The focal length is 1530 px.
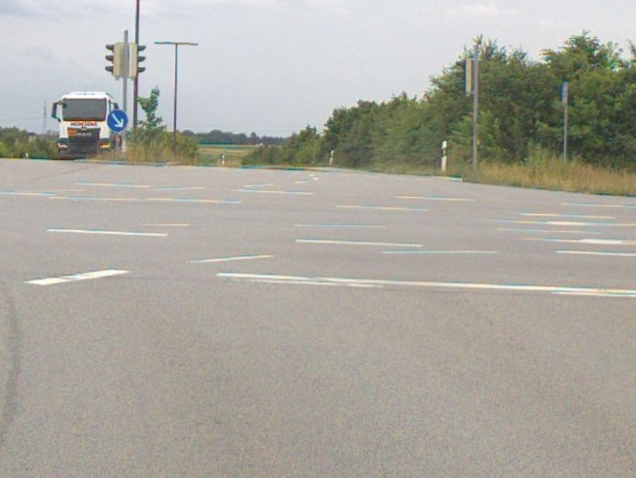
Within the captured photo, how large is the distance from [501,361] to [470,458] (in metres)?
2.85

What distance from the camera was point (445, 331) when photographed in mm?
11169

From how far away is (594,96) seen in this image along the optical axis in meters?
48.9

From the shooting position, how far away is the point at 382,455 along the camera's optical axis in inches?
280

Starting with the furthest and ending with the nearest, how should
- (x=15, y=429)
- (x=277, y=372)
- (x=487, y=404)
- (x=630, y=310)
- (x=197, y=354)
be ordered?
(x=630, y=310)
(x=197, y=354)
(x=277, y=372)
(x=487, y=404)
(x=15, y=429)

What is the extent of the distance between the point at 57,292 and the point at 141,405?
4.46 metres

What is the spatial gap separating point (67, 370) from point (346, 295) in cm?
446

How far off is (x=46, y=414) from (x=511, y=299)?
613 cm

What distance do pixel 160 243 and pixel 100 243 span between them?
0.66m

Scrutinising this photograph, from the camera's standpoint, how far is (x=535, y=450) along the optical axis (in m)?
7.36

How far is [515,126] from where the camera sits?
4794 cm

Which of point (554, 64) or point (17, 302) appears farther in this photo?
point (554, 64)

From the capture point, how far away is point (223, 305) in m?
12.0

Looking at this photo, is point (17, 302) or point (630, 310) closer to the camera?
point (17, 302)

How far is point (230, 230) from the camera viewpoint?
1902 centimetres

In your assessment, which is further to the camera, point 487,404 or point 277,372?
point 277,372

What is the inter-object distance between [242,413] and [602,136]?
135 ft

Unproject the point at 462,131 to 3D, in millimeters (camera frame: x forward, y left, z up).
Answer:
(49605, -4664, 3343)

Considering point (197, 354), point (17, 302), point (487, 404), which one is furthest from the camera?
point (17, 302)

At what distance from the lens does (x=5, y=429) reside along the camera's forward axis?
7.35m

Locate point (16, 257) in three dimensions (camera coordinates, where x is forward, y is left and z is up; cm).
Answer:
(1475, 293, -18)

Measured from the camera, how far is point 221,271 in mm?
14301

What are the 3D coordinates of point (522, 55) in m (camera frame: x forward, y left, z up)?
(50.80, -6.77, 5.81)
